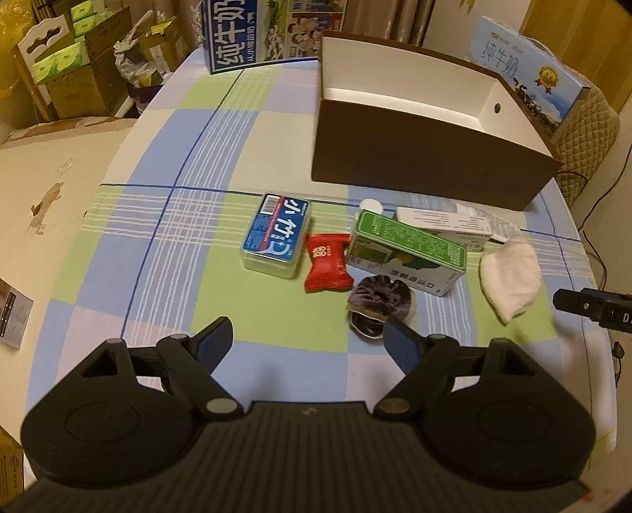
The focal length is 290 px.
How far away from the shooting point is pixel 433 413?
55 millimetres

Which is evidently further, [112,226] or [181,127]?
[181,127]

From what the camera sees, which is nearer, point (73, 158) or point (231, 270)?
point (231, 270)

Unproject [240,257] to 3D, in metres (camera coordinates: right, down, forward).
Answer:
(-0.068, 0.006, 0.285)

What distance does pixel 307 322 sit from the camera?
10.75 inches

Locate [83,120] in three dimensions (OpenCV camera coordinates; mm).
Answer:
(-886, -512, 817)

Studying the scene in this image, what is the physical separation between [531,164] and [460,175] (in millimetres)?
108

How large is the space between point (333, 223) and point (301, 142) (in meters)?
0.141

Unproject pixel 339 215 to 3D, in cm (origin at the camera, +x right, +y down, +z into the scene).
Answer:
(3.5, -4.1, 34.3)

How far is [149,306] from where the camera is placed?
10.35 inches

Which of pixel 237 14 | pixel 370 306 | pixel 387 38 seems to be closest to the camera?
pixel 370 306

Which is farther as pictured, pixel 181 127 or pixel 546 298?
pixel 181 127

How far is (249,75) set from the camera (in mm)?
489

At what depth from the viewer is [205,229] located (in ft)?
1.037

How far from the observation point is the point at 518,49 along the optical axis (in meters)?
0.383

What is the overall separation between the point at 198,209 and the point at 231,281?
0.103 metres

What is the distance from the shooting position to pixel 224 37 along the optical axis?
420mm

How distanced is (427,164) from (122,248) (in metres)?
0.371

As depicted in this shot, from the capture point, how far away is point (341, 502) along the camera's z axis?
0.034m

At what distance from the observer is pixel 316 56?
535 millimetres

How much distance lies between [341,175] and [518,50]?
0.513 meters

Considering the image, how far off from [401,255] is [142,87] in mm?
1102

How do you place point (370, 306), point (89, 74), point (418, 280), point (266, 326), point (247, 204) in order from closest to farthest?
point (370, 306), point (266, 326), point (418, 280), point (247, 204), point (89, 74)
